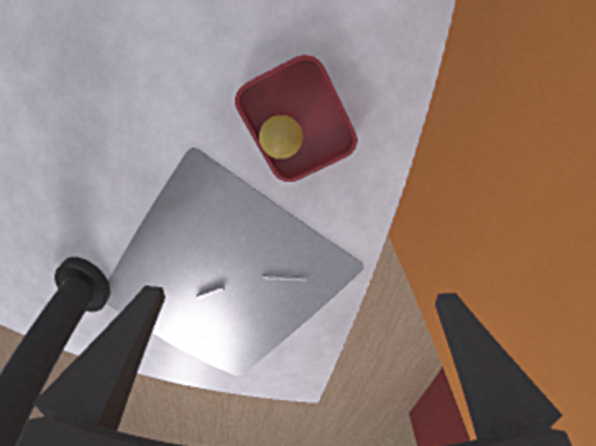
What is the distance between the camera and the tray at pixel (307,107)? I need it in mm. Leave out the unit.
351
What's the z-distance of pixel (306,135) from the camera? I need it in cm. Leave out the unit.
36.6
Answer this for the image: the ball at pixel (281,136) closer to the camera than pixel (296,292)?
Yep
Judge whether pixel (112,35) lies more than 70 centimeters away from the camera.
Nope
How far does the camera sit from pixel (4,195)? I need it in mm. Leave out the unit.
400
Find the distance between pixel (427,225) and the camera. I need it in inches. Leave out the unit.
37.9
